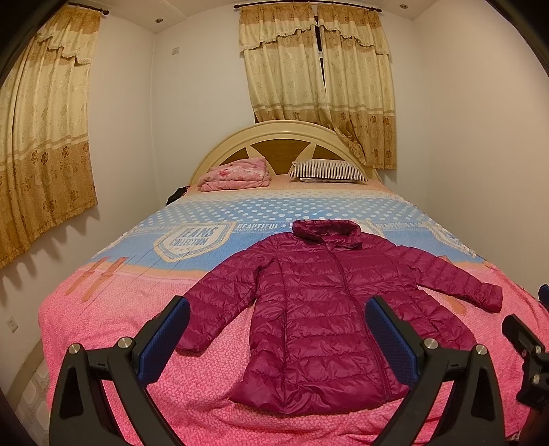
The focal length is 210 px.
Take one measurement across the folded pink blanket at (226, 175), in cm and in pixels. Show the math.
Real span ≈ 57.4 cm
Edges: (199, 178), (268, 171)
Apparent span = √((268 - 199)² + (178 - 171)²) = 69 px
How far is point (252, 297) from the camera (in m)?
0.476
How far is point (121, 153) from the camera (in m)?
1.484
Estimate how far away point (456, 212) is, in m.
1.347
